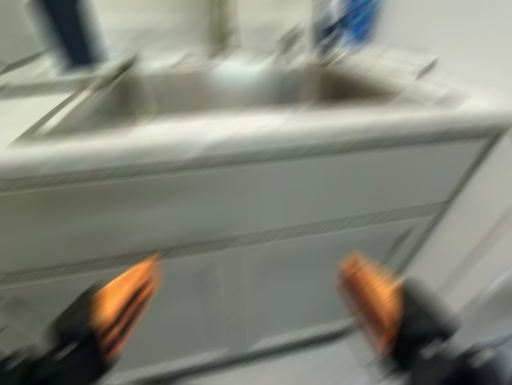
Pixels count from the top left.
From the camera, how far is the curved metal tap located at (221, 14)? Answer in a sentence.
The curved metal tap located at (221, 14) lies at roughly 62.3 cm from the camera.
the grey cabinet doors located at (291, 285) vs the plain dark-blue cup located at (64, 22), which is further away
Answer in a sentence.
Of the grey cabinet doors located at (291, 285) and the plain dark-blue cup located at (64, 22), the one farther from the camera is the grey cabinet doors.
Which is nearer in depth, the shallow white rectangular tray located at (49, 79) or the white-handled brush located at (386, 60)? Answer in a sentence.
Of the shallow white rectangular tray located at (49, 79) and the white-handled brush located at (386, 60), the shallower in depth is the shallow white rectangular tray.
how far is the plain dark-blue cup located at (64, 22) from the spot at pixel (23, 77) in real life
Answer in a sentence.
Measured point to point, the spot at pixel (23, 77) and the plain dark-blue cup located at (64, 22) are 12.6 cm apart.
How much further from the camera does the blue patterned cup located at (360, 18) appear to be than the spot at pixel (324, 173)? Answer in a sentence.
The blue patterned cup located at (360, 18) is more remote from the camera than the spot at pixel (324, 173) by 30.3 cm.
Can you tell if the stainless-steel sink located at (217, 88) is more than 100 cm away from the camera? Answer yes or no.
No
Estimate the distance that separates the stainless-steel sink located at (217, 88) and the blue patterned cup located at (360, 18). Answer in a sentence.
The actual distance between the stainless-steel sink located at (217, 88) and the blue patterned cup located at (360, 18) is close to 42.3 cm.
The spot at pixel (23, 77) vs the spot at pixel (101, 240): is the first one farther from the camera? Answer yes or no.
Yes
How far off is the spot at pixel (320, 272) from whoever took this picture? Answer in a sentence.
The spot at pixel (320, 272) appears at a camera distance of 58.9 cm.
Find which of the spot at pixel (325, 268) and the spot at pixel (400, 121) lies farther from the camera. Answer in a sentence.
Of the spot at pixel (325, 268) and the spot at pixel (400, 121), the one sitting further away is the spot at pixel (325, 268).
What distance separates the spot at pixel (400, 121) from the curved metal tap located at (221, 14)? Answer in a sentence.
From the spot at pixel (400, 121) to the curved metal tap located at (221, 14) it is 52.6 cm.
